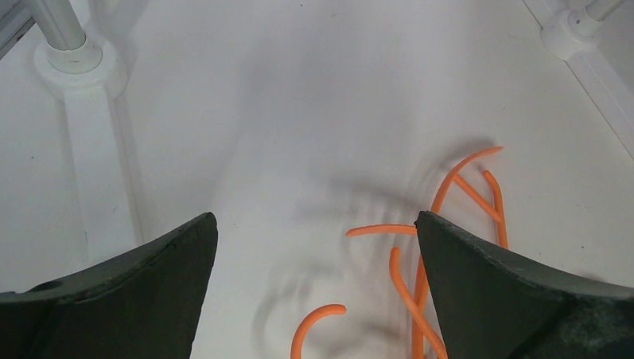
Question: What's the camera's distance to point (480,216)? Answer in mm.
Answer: Around 305 millimeters.

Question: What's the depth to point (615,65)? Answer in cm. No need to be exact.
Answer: The depth is 42 centimeters.

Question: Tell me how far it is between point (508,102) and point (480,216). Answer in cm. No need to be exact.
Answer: Somewhere around 14 centimeters.

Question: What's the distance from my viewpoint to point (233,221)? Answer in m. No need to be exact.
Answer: Around 0.26 meters.

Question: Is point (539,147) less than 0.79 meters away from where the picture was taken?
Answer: Yep.

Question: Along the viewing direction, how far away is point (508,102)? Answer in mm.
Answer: I'd estimate 365 millimeters.

